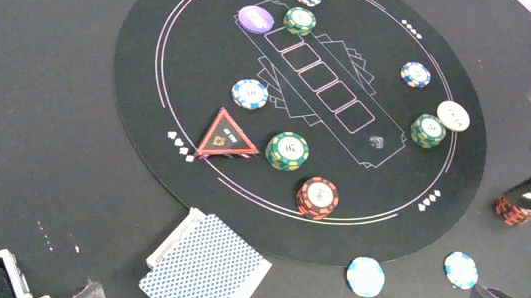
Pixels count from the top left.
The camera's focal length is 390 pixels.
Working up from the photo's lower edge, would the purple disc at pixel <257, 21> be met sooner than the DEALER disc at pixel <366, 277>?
no
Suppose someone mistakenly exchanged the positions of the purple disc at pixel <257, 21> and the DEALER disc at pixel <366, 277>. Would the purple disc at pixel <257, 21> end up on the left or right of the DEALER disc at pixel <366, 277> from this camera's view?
right
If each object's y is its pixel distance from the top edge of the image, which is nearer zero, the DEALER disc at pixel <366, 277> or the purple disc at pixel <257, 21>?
the purple disc
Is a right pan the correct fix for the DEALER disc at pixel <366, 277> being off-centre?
yes
